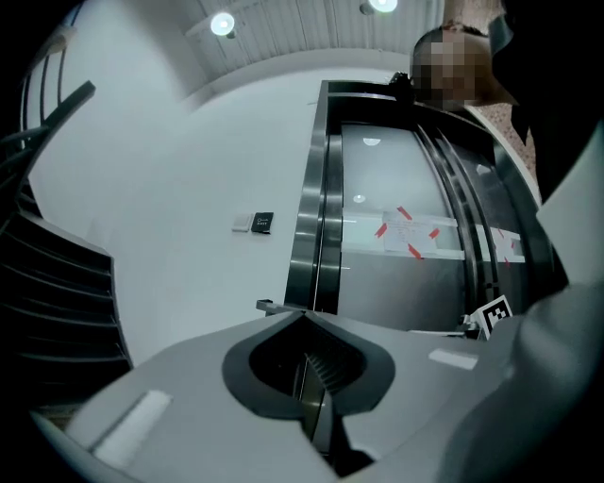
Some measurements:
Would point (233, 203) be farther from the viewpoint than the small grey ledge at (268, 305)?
Yep
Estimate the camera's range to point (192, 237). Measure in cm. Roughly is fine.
63 centimeters
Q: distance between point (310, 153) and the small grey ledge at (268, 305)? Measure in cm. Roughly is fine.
66 centimeters
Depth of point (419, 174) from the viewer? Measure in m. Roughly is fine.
0.73 meters
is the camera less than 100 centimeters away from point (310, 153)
Yep
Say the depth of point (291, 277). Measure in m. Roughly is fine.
0.44 meters
